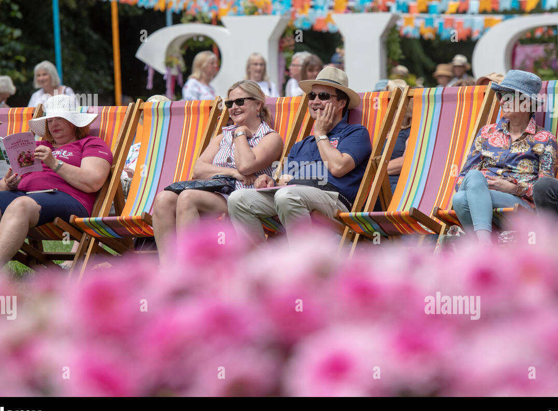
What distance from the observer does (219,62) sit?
135ft

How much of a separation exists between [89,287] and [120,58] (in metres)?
41.6

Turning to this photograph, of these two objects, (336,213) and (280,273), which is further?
(336,213)

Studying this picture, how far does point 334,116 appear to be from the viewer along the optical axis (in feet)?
29.4

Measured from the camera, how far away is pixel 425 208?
8367 millimetres

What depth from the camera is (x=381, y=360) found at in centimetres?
102

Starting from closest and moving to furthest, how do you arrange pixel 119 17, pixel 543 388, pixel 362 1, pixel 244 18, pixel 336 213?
pixel 543 388 → pixel 336 213 → pixel 244 18 → pixel 362 1 → pixel 119 17

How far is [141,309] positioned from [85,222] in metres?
7.27

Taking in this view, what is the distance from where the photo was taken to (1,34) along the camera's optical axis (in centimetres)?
3380

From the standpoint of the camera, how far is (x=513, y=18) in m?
23.9

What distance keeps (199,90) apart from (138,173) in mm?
5335

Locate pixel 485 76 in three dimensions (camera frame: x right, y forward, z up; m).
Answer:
(1.26, 10.23, 0.79)

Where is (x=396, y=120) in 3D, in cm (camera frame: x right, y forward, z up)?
(61, 876, 44)

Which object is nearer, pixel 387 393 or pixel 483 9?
pixel 387 393

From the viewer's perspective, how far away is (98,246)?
883 cm

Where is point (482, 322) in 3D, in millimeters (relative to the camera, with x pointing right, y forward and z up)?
(135, 1115, -78)

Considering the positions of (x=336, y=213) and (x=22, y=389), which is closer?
(x=22, y=389)

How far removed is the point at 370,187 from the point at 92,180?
1.56m

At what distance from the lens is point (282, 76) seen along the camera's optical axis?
87.0 ft

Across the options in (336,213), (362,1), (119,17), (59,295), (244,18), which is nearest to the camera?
(59,295)

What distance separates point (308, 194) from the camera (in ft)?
25.3

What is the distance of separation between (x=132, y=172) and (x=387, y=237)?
2.29 m

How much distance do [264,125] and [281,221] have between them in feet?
5.04
